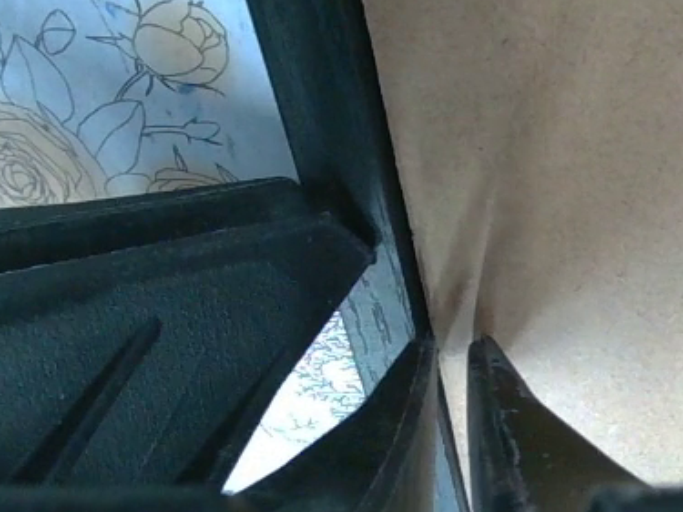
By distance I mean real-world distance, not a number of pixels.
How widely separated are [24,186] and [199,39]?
0.062 m

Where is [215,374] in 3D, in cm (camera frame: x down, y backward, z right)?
(1.9, -13.0, -1.9)

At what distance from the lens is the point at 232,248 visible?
124mm

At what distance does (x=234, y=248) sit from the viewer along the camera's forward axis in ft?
0.407

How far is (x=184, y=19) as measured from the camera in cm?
14.1

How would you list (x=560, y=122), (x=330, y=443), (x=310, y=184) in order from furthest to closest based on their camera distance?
1. (x=310, y=184)
2. (x=560, y=122)
3. (x=330, y=443)

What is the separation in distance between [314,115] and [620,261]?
56 millimetres

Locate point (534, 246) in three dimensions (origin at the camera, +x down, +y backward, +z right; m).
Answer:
(-0.002, -0.134, 0.034)

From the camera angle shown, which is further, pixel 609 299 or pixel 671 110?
pixel 609 299

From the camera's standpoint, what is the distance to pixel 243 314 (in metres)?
0.128

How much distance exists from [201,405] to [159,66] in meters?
0.062

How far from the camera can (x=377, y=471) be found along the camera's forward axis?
0.275 feet

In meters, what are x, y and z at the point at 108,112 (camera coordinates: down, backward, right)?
(-0.028, -0.159, -0.044)

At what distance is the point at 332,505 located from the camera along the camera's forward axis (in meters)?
0.073

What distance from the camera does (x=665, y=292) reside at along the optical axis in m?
0.129

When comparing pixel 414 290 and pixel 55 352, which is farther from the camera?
pixel 414 290

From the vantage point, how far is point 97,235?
0.421 feet

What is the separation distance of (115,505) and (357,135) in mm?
100

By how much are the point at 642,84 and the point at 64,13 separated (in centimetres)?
10.2

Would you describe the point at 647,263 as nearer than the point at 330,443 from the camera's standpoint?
No

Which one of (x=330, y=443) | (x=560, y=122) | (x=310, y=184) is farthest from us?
(x=310, y=184)

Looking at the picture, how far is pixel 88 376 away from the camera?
0.399 feet

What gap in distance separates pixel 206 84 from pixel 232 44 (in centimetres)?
1.0
